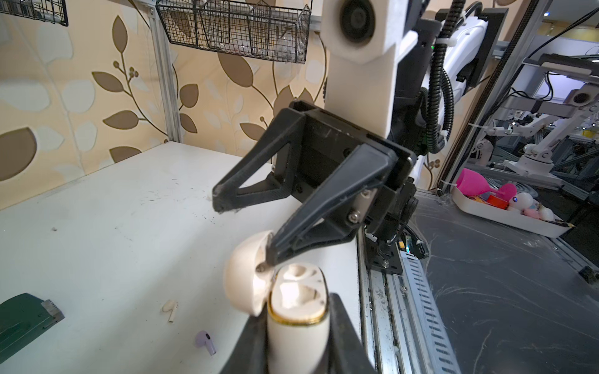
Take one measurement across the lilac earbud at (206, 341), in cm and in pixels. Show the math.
Physical size: about 3.0 cm
Edge pixels: (196, 335), (215, 347)
Apparent size = sqrt((215 - 196)^2 + (347 - 335)^2) = 22 px
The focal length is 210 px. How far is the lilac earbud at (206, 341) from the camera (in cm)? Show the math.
Distance = focal length * physical size / apparent size = 210 * 3.0 / 22 = 28.6 cm
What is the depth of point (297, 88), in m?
0.677
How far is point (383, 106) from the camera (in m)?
0.137
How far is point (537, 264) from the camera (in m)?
0.469
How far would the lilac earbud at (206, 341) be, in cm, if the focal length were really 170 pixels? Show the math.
Distance = focal length * physical size / apparent size = 170 * 3.0 / 22 = 23.2 cm
